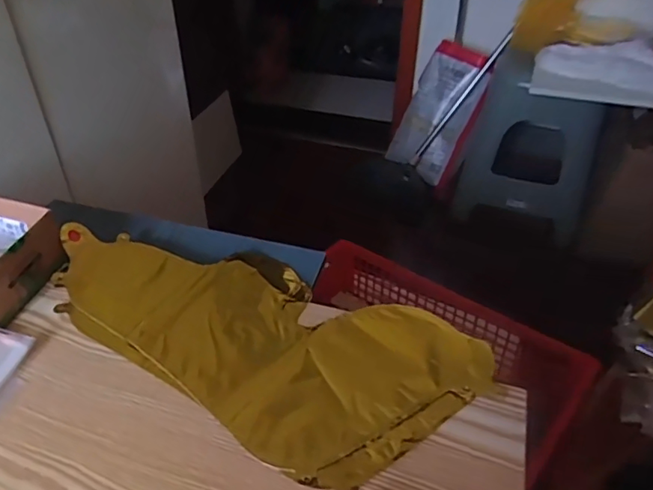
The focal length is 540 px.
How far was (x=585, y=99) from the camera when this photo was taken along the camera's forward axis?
1.802 m

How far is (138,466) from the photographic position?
418 mm

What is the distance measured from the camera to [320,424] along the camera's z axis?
0.455 m

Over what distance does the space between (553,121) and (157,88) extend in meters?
1.269

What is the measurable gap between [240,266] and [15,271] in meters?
0.238

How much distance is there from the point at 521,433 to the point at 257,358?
0.737ft

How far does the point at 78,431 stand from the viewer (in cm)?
43.7

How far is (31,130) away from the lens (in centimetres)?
88.0

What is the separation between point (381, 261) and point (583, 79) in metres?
1.195

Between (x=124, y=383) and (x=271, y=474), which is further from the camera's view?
(x=124, y=383)

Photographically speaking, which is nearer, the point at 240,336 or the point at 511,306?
the point at 240,336

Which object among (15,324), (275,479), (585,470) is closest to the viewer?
(275,479)

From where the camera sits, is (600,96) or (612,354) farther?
(600,96)

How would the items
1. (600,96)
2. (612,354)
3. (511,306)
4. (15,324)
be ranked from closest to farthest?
(15,324)
(612,354)
(600,96)
(511,306)

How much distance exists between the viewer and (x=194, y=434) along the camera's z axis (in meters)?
0.441

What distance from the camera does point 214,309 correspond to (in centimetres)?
53.2

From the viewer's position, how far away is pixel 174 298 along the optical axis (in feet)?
1.801

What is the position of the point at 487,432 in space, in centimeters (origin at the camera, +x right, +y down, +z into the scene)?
(12.5, 14.9, 45.8)

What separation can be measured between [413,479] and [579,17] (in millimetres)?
2493

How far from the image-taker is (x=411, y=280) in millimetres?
1038

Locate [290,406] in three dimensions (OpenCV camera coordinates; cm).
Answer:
(-3.3, 13.8, 46.6)

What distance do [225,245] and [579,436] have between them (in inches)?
23.68

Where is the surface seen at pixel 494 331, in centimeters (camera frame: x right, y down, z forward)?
(26.8, 14.1, 94.1)
